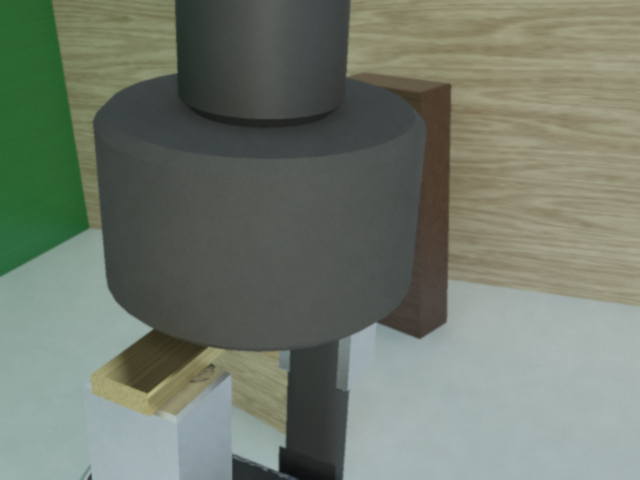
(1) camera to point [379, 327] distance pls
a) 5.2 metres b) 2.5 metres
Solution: b)
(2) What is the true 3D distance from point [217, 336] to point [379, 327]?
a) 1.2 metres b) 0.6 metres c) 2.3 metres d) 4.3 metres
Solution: c)
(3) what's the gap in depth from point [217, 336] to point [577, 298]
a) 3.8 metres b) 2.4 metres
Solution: b)
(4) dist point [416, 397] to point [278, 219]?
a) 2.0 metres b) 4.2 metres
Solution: a)
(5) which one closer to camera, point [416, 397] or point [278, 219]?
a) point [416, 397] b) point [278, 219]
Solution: b)
